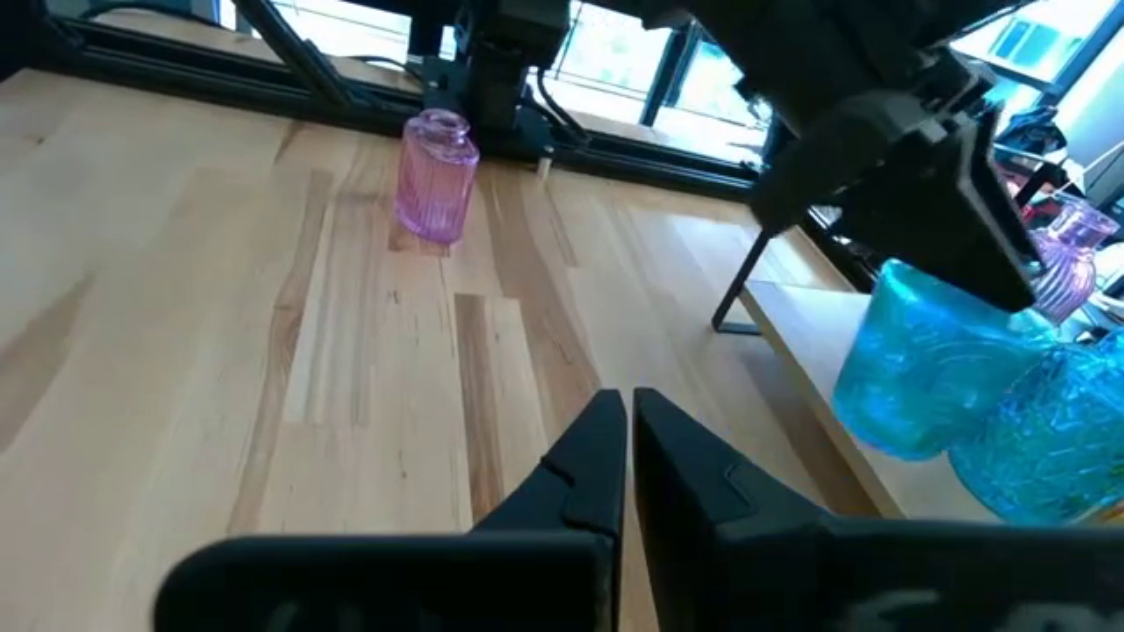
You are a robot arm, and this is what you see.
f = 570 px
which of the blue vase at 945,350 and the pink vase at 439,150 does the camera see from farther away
pink vase
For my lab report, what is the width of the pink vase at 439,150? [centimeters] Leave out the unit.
5.2
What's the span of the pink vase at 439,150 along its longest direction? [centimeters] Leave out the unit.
9.2
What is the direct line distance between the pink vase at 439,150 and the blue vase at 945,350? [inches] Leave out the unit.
12.6
